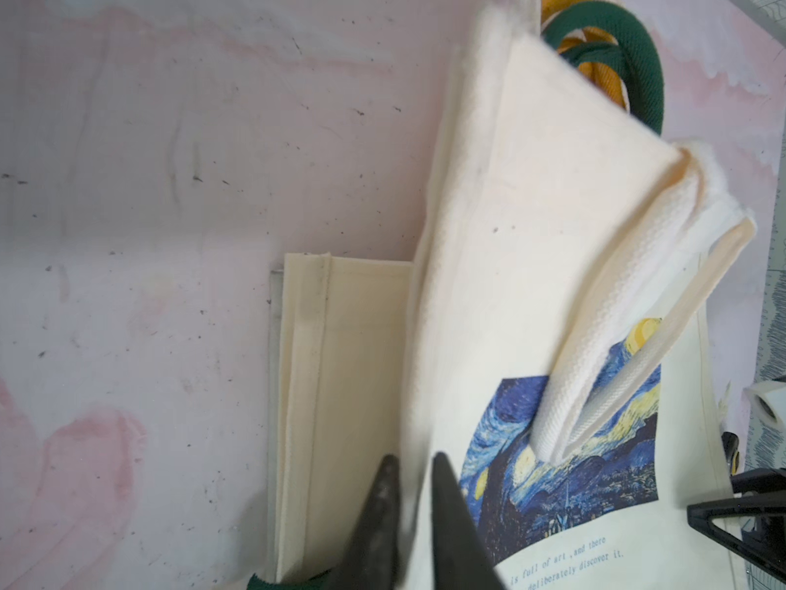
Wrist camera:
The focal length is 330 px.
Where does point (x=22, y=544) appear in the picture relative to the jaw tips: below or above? below
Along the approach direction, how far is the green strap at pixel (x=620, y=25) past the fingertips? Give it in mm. 172 millimetres
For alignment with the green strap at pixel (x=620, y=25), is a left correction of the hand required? no
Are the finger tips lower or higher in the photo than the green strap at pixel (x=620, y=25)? lower
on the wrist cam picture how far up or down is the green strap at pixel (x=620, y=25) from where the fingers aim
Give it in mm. 128 millimetres up
